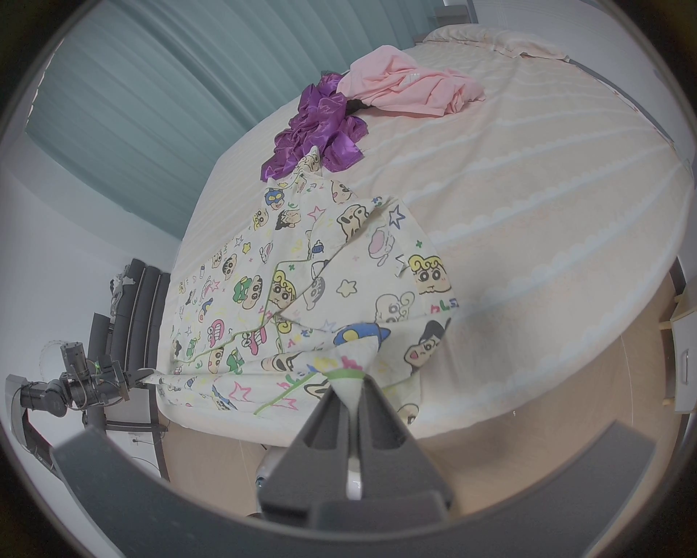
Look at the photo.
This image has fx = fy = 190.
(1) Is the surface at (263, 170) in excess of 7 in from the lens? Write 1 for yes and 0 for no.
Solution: 1
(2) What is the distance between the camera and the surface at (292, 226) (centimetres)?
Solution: Its depth is about 29.8 cm.
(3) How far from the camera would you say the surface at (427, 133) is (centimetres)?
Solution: Around 25.3 cm.
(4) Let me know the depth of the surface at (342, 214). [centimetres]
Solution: Maybe 22.2 cm.
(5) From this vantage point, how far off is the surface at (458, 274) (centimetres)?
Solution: That's 16.6 cm.
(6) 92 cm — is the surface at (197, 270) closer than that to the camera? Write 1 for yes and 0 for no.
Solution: 1
